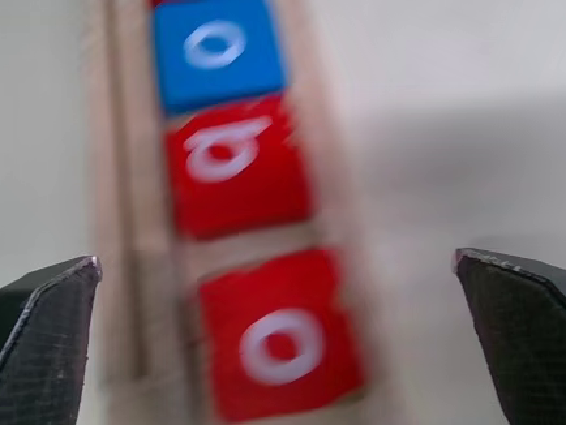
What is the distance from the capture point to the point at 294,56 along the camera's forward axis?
0.143m

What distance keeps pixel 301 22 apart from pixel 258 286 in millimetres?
81

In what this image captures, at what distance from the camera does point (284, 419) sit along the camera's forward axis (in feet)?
0.344

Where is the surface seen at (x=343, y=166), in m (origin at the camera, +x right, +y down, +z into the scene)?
(0.015, -0.012, 0.132)

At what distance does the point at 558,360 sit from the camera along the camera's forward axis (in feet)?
0.240

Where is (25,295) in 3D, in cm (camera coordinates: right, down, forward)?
(-3.6, 1.2, 6.8)

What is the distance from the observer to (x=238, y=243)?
117 millimetres

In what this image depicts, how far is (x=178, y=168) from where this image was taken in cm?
11.8

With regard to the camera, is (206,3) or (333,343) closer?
(333,343)

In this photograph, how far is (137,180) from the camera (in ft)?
0.398

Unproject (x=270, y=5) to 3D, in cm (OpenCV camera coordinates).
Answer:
(-0.3, -5.4, 13.6)

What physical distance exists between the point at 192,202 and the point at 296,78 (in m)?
0.049

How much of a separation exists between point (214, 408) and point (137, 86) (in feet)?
0.264

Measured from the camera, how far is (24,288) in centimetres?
7.0

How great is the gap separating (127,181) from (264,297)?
0.045m

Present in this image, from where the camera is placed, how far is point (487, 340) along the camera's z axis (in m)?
0.094

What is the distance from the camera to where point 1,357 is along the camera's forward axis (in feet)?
0.192

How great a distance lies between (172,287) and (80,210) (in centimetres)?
3.1

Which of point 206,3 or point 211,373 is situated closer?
point 211,373

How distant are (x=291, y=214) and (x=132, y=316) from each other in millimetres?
42
